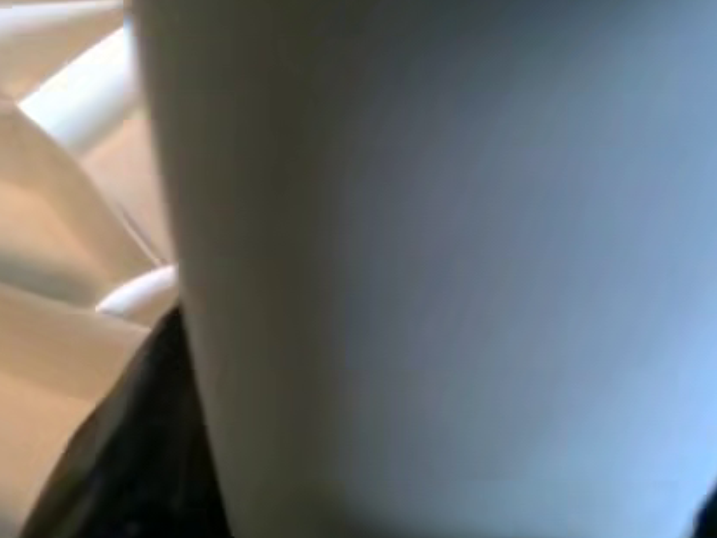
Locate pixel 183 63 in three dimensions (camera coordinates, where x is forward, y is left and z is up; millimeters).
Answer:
(50, 13, 15)

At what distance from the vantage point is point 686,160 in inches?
1.91

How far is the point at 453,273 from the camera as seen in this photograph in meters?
0.054

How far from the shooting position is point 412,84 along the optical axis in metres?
0.047

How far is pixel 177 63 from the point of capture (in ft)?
0.167

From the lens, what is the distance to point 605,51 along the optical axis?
0.044 m

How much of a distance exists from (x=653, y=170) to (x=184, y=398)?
43 millimetres

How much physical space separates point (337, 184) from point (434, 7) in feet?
0.046

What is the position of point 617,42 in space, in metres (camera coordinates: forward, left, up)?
(0.044, -0.016, 0.014)

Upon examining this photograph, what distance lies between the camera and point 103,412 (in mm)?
65

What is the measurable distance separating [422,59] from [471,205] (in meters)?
0.011

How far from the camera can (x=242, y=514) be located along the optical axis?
62 millimetres

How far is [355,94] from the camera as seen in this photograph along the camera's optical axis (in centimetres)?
4.7

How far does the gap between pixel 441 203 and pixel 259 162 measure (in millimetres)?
14

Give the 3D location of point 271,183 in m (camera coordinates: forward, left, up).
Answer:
(0.052, 0.006, 0.006)

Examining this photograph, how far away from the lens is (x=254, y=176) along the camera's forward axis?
0.052 metres
